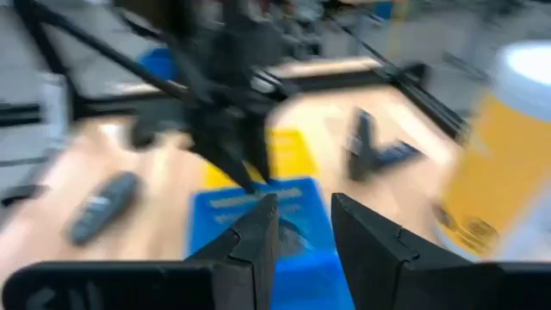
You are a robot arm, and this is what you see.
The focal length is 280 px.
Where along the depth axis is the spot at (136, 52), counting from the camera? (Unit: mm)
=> About 3283 mm from the camera.
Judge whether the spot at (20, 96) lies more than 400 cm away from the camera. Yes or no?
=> no
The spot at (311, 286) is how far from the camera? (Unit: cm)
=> 27.9 cm.
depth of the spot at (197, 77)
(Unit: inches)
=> That's 9.6 in.
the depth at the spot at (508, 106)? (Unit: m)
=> About 0.224 m from the camera.
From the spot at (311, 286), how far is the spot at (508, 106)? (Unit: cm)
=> Approximately 23.6 cm.
